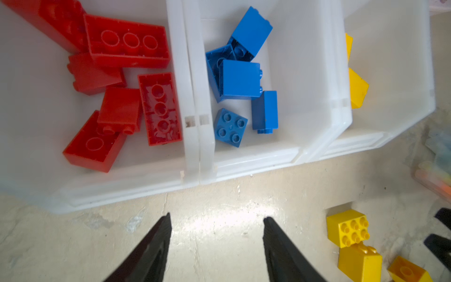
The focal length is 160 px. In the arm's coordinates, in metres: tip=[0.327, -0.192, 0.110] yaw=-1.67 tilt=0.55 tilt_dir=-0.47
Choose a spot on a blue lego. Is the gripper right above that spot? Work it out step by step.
Blue lego: at (231, 123)
Going straight down, the gripper lands at: (199, 186)
Gap right in the picture ≈ 0.032 m
Gap up in the picture ≈ 0.066 m
Picture right, in the arm's axes = (cos(yaw), sin(yaw)) = (cos(-1.67), sin(-1.67)) = (-0.099, -0.995)
Picture up, in the arm's axes = (-sin(yaw), cos(yaw)) = (0.995, -0.099)
Move = gap right × picture right + gap up × picture up = 0.032 × (-0.099, -0.995) + 0.066 × (0.995, -0.099) = (0.063, -0.038) m
Target = tip + move = (0.327, -0.192) + (0.063, -0.038) = (0.390, -0.230) m
Length of the move = √(0.063² + (-0.038)²) = 0.074 m
Lined up (within 0.02 m)? 0.074 ≥ 0.02, so no
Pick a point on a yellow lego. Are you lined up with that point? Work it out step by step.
Yellow lego: at (348, 223)
Going straight down, the gripper lands at: (199, 186)
Gap right in the picture ≈ 0.197 m
Gap up in the picture ≈ -0.055 m
Picture right, in the arm's axes = (cos(yaw), sin(yaw)) = (cos(-1.67), sin(-1.67)) = (-0.099, -0.995)
Picture up, in the arm's axes = (-sin(yaw), cos(yaw)) = (0.995, -0.099)
Move = gap right × picture right + gap up × picture up = 0.197 × (-0.099, -0.995) + (-0.055) × (0.995, -0.099) = (-0.074, -0.191) m
Target = tip + move = (0.327, -0.192) + (-0.074, -0.191) = (0.253, -0.383) m
Length of the move = √((-0.074)² + (-0.191)²) = 0.205 m
Lined up (within 0.02 m)? 0.205 ≥ 0.02, so no
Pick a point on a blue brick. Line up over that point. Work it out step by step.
Blue brick: at (252, 30)
Going straight down, the gripper lands at: (199, 186)
Gap right in the picture ≈ 0.051 m
Gap up in the picture ≈ 0.155 m
Picture right, in the arm's axes = (cos(yaw), sin(yaw)) = (cos(-1.67), sin(-1.67)) = (-0.099, -0.995)
Picture up, in the arm's axes = (-sin(yaw), cos(yaw)) = (0.995, -0.099)
Move = gap right × picture right + gap up × picture up = 0.051 × (-0.099, -0.995) + 0.155 × (0.995, -0.099) = (0.149, -0.066) m
Target = tip + move = (0.327, -0.192) + (0.149, -0.066) = (0.476, -0.258) m
Length of the move = √(0.149² + (-0.066)²) = 0.163 m
Lined up before moving (within 0.02 m)? 0.163 ≥ 0.02, so no
